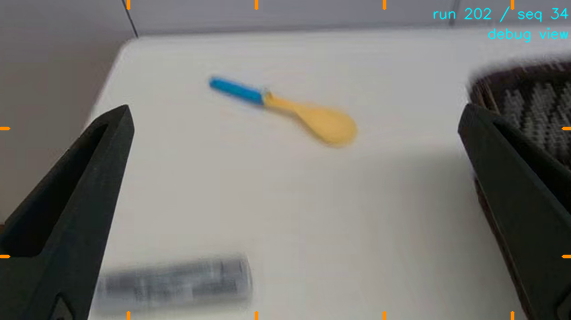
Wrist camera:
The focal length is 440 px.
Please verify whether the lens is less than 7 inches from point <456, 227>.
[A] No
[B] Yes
A
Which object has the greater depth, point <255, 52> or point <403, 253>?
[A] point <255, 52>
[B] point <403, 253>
A
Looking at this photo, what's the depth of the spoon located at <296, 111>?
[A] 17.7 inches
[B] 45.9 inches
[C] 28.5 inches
A
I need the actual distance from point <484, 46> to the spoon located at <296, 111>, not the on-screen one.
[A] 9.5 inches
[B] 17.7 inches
A
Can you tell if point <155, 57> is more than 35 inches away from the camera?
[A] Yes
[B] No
B
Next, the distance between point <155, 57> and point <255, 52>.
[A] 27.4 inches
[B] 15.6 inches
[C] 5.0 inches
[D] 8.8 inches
C
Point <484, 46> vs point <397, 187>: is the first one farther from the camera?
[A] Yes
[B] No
A
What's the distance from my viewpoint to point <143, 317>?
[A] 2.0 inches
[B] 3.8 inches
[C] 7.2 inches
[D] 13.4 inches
D
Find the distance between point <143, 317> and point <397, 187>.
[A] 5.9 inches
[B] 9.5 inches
B
